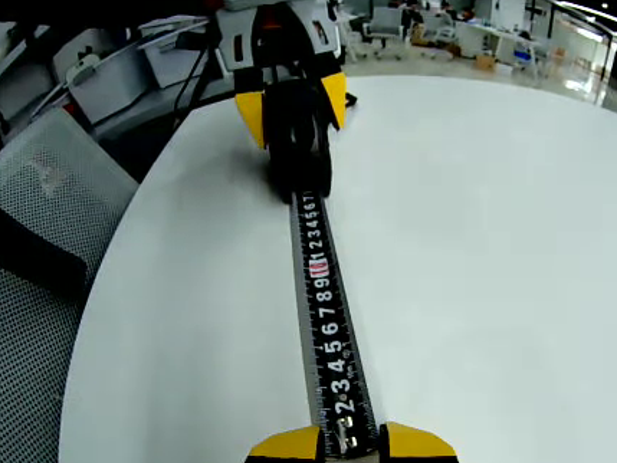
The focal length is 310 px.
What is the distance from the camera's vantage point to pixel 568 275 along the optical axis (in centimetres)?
14.8

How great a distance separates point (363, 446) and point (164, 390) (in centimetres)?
11.0

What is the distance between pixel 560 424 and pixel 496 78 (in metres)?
4.033

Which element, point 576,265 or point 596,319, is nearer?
point 596,319

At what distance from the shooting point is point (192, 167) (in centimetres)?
31.4

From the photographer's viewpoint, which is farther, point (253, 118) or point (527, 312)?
point (253, 118)

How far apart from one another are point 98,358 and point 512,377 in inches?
9.87

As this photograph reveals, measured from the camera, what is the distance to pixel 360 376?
0.122m

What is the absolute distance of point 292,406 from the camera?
0.412ft

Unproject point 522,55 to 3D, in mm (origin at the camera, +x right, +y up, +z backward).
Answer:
(2859, 2714, -3028)

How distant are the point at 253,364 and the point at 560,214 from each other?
25.5cm

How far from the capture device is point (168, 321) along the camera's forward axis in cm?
17.1

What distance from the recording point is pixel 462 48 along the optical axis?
3391 mm

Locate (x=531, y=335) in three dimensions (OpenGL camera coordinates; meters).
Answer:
(0.121, -0.054, -0.127)

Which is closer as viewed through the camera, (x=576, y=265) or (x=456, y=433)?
(x=456, y=433)

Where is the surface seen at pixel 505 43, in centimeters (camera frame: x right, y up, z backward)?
(253.5, 278.3, -299.7)

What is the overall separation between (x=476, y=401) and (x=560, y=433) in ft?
0.172

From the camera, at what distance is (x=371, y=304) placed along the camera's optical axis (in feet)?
0.524

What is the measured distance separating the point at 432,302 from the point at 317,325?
0.065 m

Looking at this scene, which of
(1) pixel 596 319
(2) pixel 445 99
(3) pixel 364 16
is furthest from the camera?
(3) pixel 364 16

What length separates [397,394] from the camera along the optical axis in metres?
0.121

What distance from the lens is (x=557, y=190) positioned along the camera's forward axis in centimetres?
21.2

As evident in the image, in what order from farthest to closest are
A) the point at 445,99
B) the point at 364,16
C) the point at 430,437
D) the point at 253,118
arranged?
the point at 364,16 > the point at 445,99 > the point at 253,118 > the point at 430,437
